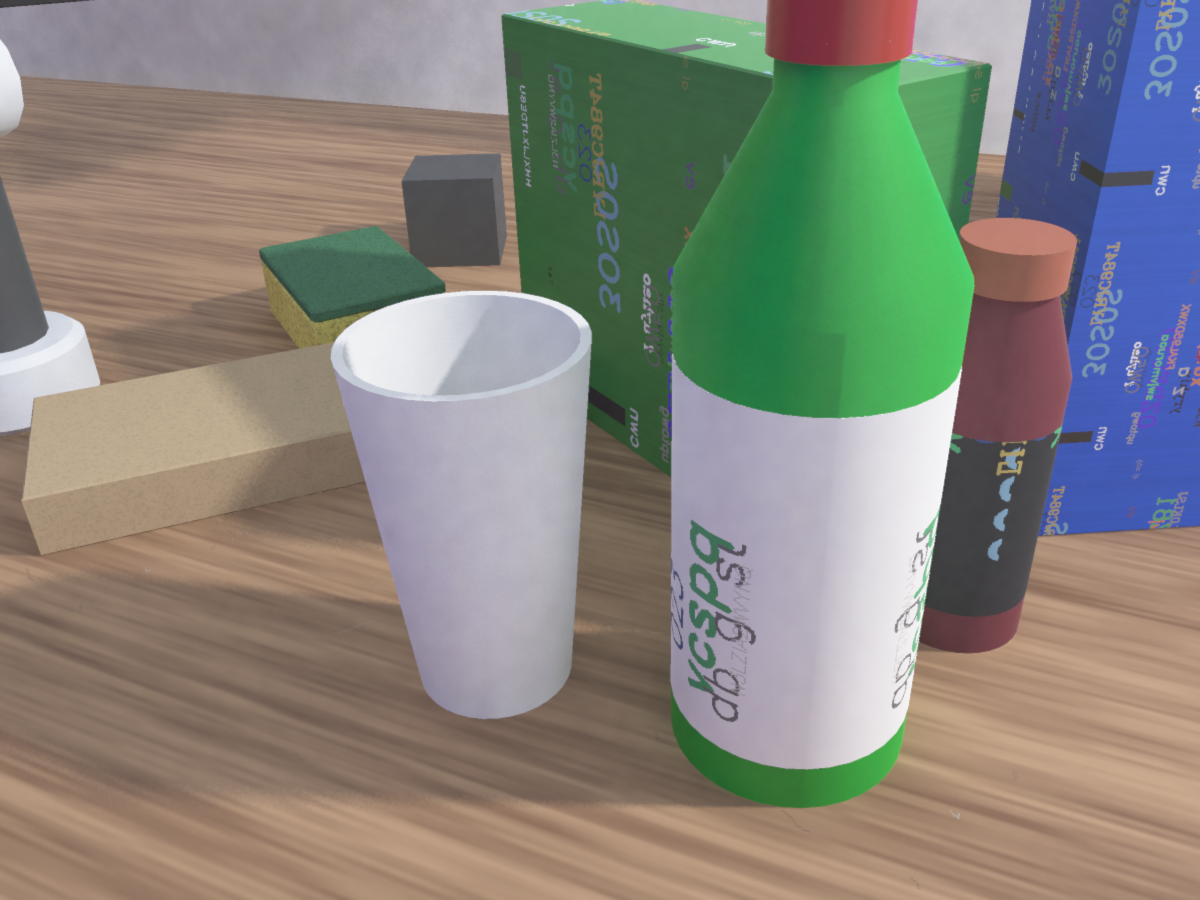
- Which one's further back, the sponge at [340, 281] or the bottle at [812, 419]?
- The sponge
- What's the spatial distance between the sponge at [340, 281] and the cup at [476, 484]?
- About 29.4cm
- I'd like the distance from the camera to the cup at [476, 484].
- About 26.9cm
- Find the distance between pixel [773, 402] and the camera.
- About 22.9cm
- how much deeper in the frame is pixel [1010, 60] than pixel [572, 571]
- About 51.4cm
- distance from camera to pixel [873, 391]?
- About 22.5cm
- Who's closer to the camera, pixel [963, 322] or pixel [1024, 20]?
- Pixel [963, 322]
